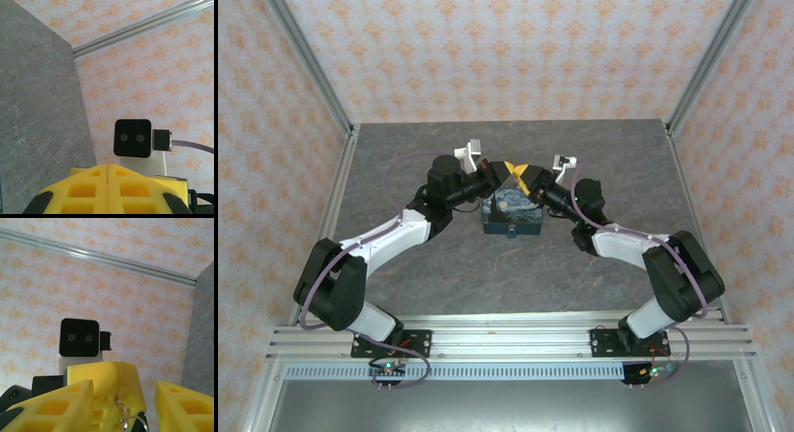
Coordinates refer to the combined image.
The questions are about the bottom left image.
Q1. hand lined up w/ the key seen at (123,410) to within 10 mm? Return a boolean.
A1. False

